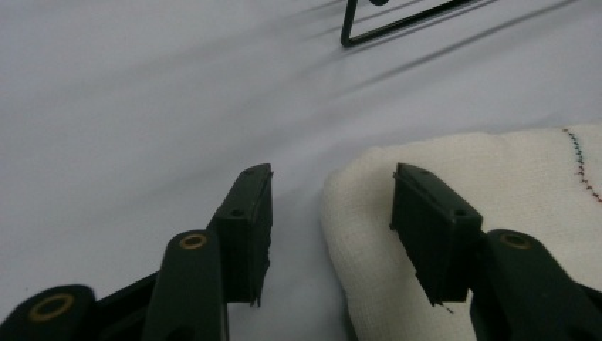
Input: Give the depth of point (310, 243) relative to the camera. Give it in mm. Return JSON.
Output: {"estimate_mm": 120}
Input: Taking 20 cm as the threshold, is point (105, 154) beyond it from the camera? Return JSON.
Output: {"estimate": false}
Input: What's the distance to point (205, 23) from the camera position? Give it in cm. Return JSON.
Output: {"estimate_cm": 16.3}
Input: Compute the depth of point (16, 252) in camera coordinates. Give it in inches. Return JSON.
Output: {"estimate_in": 4.4}
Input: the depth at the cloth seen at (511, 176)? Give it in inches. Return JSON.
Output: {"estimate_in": 4.8}
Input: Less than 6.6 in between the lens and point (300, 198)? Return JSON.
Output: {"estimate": true}
